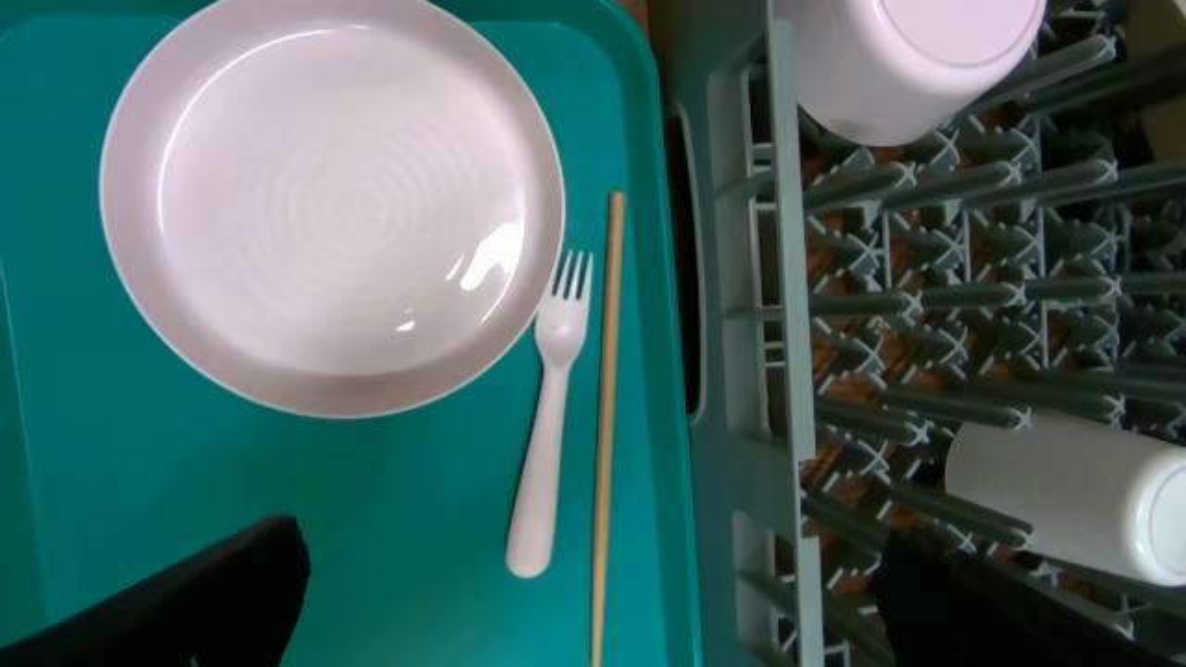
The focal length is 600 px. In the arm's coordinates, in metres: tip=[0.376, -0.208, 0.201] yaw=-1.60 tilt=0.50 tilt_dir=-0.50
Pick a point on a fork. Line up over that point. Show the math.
Fork: pixel (562, 321)
Spot straight below the gripper: (490, 399)
Offset right in the image: about 0.033 m
Offset up in the image: about 0.038 m
Image right, in the arm's axes = (cos(yaw), sin(yaw)) = (cos(-1.60), sin(-1.60)) = (-0.029, -1.000)
Image up, in the arm's axes = (-sin(yaw), cos(yaw)) = (1.000, -0.029)
Move = offset right * image right + offset up * image up = 0.033 * (-0.029, -1.000) + 0.038 * (1.000, -0.029) = (0.037, -0.034) m
New position = tip + move = (0.376, -0.208) + (0.037, -0.034) = (0.413, -0.242) m
Distance to move = sqrt(0.037^2 + (-0.034)^2) = 0.050 m
Already lined up (within 0.02 m)? 0.050 >= 0.02, so no
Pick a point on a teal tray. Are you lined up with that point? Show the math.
Teal tray: pixel (145, 462)
Spot straight below the gripper: (490, 399)
Offset right in the image: about -0.148 m
Offset up in the image: about -0.025 m
Image right, in the arm's axes = (cos(yaw), sin(yaw)) = (cos(-1.60), sin(-1.60)) = (-0.029, -1.000)
Image up, in the arm's axes = (-sin(yaw), cos(yaw)) = (1.000, -0.029)
Move = offset right * image right + offset up * image up = -0.148 * (-0.029, -1.000) + (-0.025) * (1.000, -0.029) = (-0.021, 0.149) m
New position = tip + move = (0.376, -0.208) + (-0.021, 0.149) = (0.355, -0.059) m
Distance to move = sqrt((-0.021)^2 + 0.149^2) = 0.150 m
Lined up (within 0.02 m)? 0.150 >= 0.02, so no
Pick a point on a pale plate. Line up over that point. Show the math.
Pale plate: pixel (330, 182)
Spot straight below the gripper: (490, 399)
Offset right in the image: about -0.072 m
Offset up in the image: about 0.100 m
Image right, in the arm's axes = (cos(yaw), sin(yaw)) = (cos(-1.60), sin(-1.60)) = (-0.029, -1.000)
Image up, in the arm's axes = (-sin(yaw), cos(yaw)) = (1.000, -0.029)
Move = offset right * image right + offset up * image up = -0.072 * (-0.029, -1.000) + 0.100 * (1.000, -0.029) = (0.102, 0.069) m
New position = tip + move = (0.376, -0.208) + (0.102, 0.069) = (0.478, -0.139) m
Distance to move = sqrt(0.102^2 + 0.069^2) = 0.123 m
Already lined up (within 0.02 m)? 0.123 >= 0.02, so no
